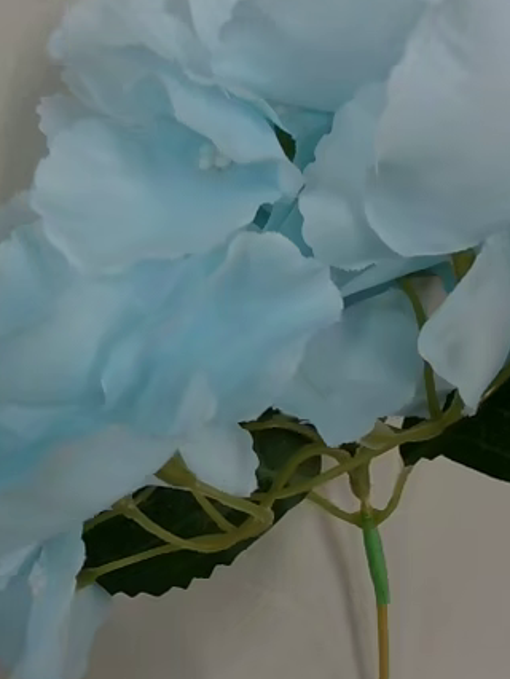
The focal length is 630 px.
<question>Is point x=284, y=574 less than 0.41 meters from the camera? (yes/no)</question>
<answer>yes</answer>
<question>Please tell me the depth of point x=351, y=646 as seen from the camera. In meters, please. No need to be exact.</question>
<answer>Close to 0.19 meters.</answer>
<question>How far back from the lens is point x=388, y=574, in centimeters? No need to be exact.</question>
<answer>Around 18 centimeters.</answer>
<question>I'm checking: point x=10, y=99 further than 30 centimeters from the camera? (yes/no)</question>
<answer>no</answer>
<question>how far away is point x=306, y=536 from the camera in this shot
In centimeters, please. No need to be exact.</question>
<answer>The camera is 17 centimeters from point x=306, y=536.</answer>
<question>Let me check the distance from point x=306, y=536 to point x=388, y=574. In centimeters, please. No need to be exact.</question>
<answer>Around 3 centimeters, point to point.</answer>
